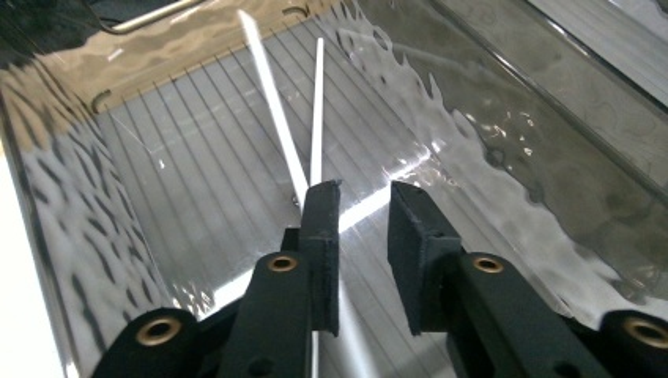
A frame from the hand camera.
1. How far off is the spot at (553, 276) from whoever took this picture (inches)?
6.3
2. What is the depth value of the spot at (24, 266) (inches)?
6.5
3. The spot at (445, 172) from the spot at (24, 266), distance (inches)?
8.5
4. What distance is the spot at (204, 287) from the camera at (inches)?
6.3
